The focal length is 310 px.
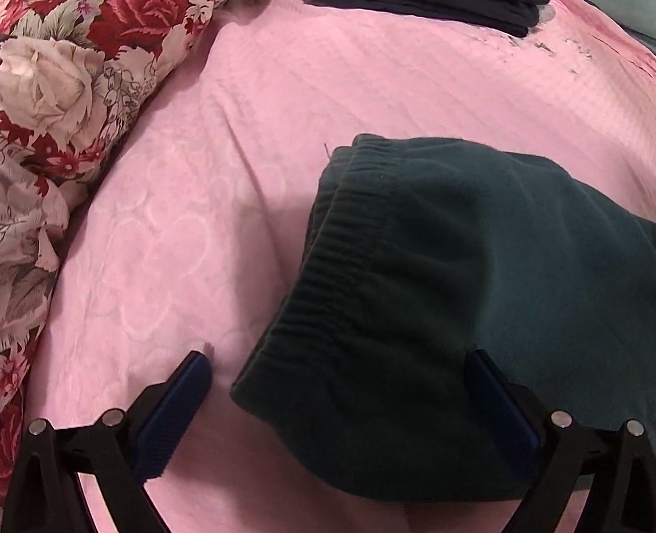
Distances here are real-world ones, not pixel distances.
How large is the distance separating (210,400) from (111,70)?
0.166 m

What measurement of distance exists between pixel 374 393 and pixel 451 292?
1.70 inches

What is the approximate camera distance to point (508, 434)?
7.0 cm

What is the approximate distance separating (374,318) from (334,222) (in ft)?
0.110

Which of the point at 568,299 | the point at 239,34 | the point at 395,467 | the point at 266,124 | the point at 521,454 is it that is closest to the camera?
the point at 521,454

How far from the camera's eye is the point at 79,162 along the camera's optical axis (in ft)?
0.370

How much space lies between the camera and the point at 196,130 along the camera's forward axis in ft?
0.477

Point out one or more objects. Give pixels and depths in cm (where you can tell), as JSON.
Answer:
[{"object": "dark teal pants", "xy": [460, 288], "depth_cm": 10.1}, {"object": "floral red-and-white pillow", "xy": [16, 122]}, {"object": "pink bedspread", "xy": [283, 112], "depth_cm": 14.7}]

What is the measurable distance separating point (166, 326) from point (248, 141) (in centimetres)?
9.4

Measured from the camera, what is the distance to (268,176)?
0.133 metres

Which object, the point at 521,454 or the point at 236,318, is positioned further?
the point at 236,318

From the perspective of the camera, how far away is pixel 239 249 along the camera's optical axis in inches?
4.77

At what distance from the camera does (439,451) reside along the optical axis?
8.9cm

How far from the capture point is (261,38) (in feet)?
0.577

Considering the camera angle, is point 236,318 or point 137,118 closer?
point 236,318

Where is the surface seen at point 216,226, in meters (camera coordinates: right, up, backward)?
(-0.048, 0.017, -0.125)

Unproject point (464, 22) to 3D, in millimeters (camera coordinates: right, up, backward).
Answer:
(122, 222, -193)

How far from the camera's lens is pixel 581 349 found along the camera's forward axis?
102 millimetres
